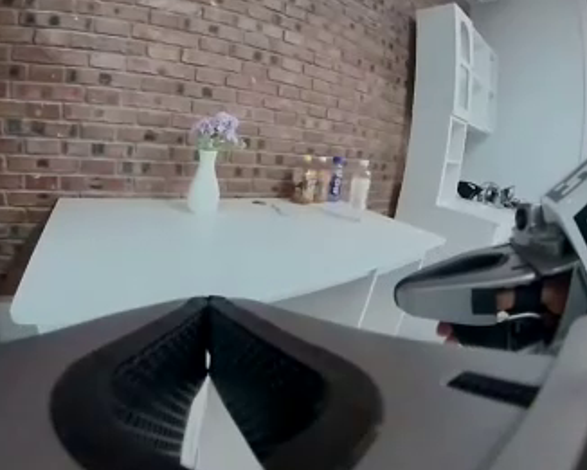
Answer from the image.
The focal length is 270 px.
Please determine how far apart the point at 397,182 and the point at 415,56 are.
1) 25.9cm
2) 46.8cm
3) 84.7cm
3) 84.7cm
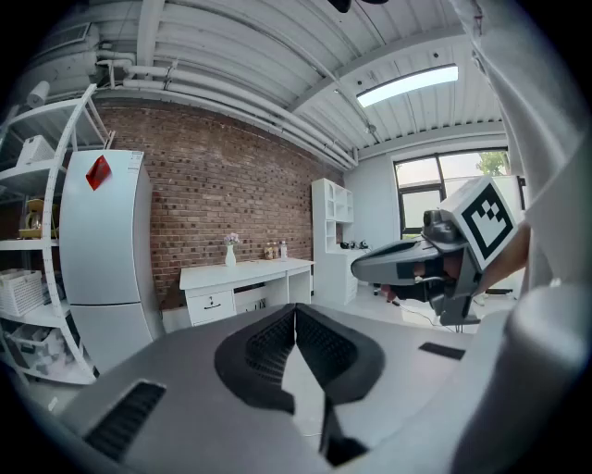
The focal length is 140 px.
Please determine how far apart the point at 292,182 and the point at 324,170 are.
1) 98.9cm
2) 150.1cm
1) 98.9cm
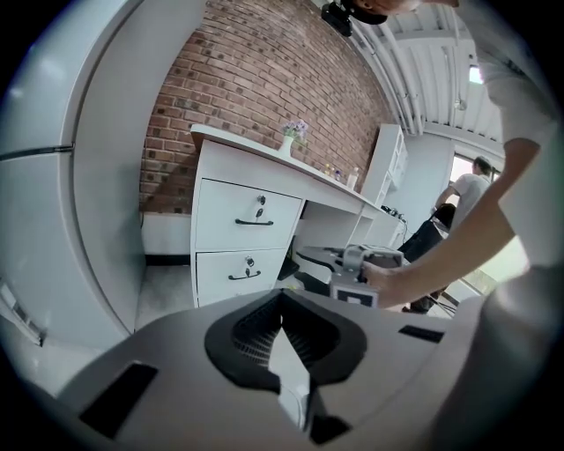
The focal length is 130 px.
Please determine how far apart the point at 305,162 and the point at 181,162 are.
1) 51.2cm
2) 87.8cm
2) 87.8cm
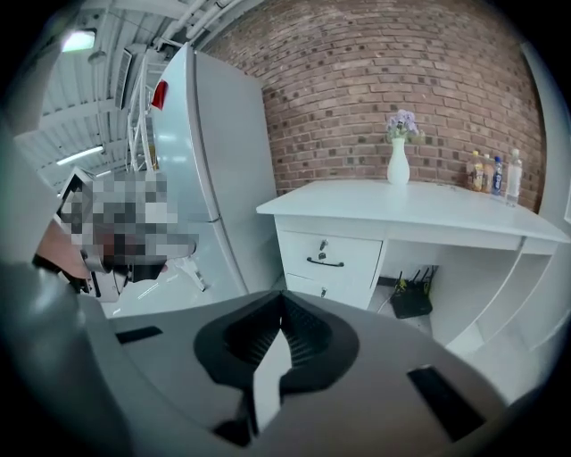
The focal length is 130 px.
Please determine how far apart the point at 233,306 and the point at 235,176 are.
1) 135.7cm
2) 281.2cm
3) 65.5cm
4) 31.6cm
3) 65.5cm
